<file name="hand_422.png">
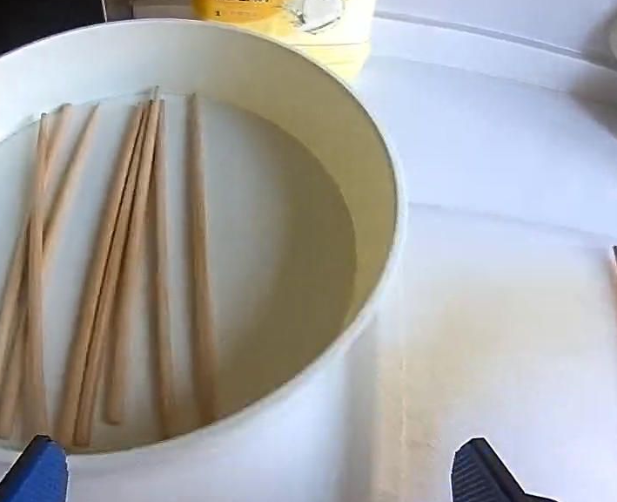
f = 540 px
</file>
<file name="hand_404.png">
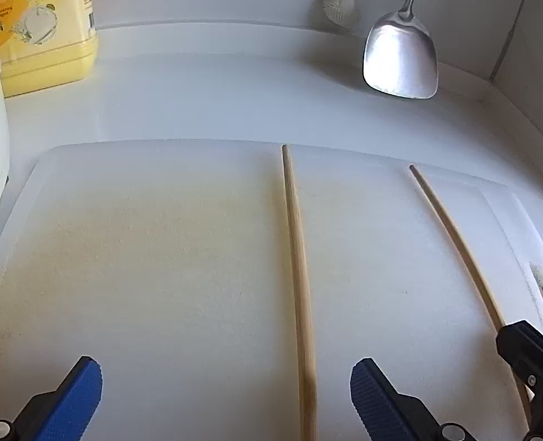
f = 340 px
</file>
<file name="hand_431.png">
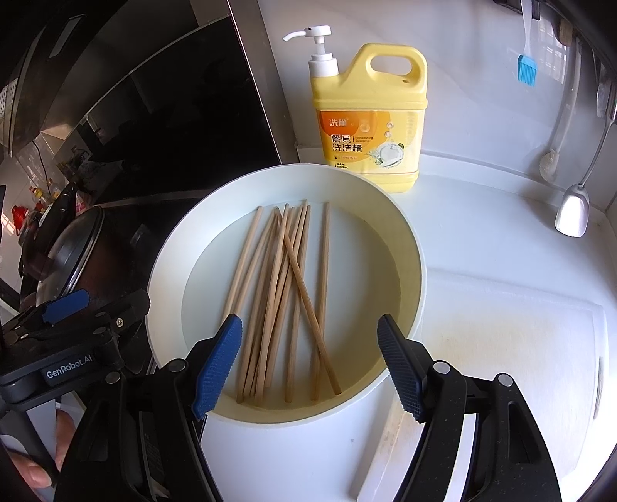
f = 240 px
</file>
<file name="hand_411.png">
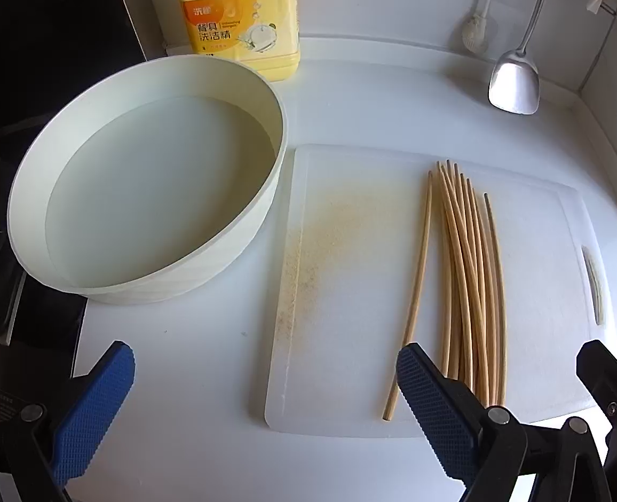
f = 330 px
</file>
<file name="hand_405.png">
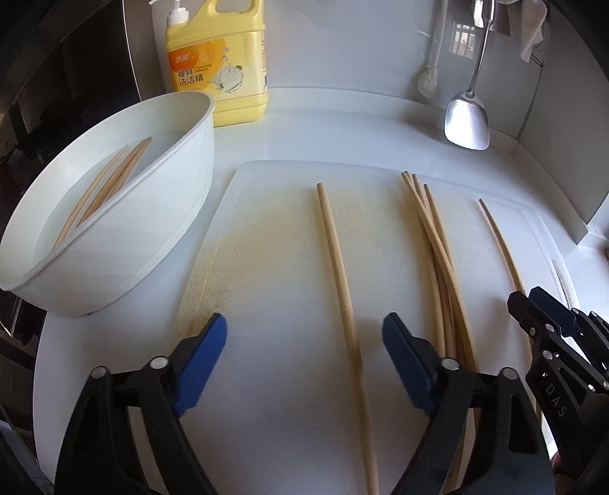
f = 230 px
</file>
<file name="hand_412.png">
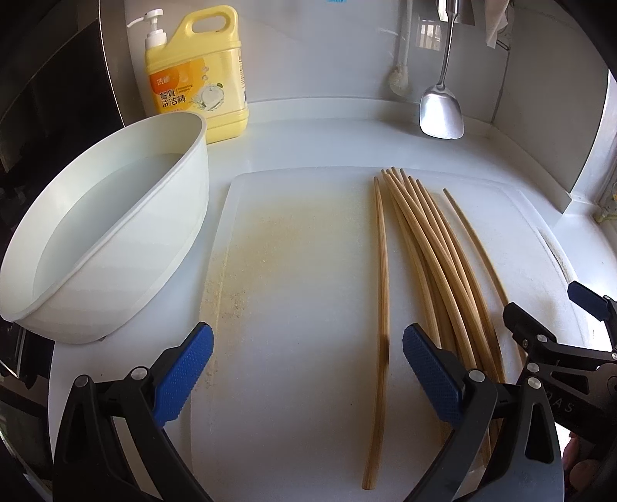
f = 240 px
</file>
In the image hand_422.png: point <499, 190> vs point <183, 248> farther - point <499, 190>
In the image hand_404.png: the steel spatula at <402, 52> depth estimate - 0.313 m
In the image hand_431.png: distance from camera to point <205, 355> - 0.080 m
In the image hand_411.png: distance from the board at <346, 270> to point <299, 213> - 0.068 m
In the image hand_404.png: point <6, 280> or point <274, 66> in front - point <6, 280>
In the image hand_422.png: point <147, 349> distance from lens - 0.240 m
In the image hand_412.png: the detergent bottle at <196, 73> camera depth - 0.213 m
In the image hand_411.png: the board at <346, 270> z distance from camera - 0.270 m
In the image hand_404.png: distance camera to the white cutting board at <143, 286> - 0.142 m
